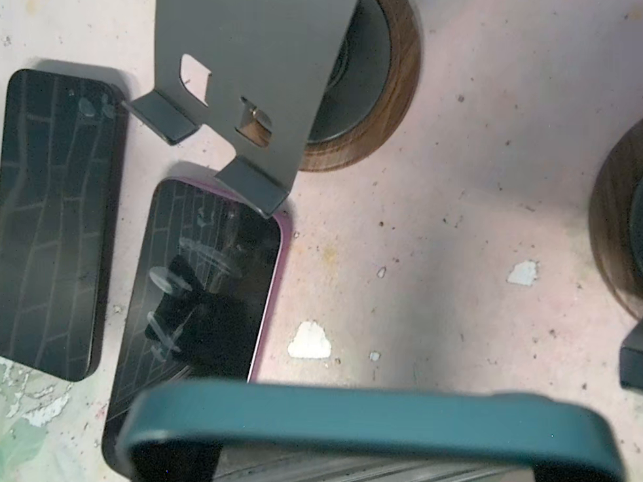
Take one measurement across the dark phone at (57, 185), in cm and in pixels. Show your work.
Real span ≈ 14.8 cm
Opposite edges: (38, 369), (69, 76)
Span in the image = sqrt((69 - 38)^2 + (369 - 76)^2) = 295 px
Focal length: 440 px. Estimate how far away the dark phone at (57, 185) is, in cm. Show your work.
Depth = focal length * real span / span in the image = 440 * 14.8 / 295 = 22.1 cm
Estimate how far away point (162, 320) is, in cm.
22.1
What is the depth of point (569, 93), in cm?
18.1
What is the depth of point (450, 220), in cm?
19.3
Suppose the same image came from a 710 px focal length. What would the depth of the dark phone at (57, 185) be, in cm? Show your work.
Depth = focal length * real span / span in the image = 710 * 14.8 / 295 = 35.6 cm
